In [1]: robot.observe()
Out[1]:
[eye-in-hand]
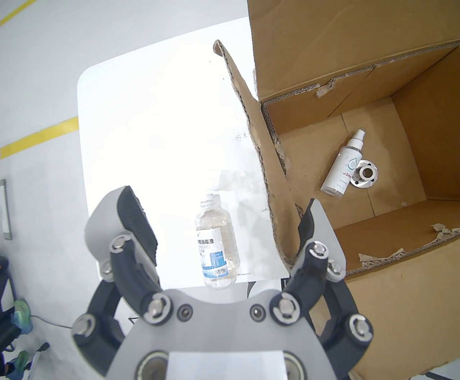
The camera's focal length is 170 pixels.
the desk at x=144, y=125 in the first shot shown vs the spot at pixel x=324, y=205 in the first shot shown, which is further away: the desk at x=144, y=125 in the first shot shown
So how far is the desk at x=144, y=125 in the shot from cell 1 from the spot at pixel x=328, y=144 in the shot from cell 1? ~416 millimeters
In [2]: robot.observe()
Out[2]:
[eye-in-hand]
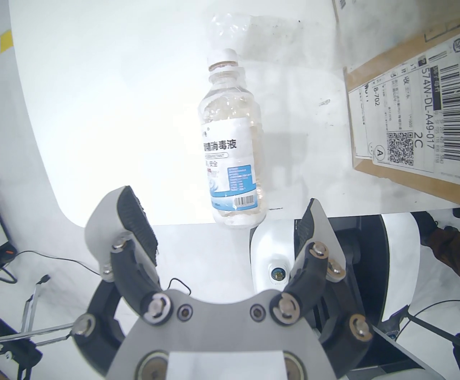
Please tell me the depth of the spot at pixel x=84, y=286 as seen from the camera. ~1233 millimeters
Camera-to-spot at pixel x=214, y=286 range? ~1077 millimeters
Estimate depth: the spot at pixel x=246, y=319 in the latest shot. ~58 millimeters
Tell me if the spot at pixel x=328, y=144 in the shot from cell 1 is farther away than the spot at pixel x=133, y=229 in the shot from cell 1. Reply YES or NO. YES
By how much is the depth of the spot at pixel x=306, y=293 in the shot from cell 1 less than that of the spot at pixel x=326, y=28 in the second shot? 106 millimeters
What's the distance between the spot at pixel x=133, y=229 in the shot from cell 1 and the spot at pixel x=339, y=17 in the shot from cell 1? ~237 millimeters
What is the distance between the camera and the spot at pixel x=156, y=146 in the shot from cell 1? ~400 millimeters
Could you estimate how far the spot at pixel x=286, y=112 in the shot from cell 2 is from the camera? ~204 millimeters
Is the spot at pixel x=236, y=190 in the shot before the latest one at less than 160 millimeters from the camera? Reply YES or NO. NO
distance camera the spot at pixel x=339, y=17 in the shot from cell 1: ~137 millimeters
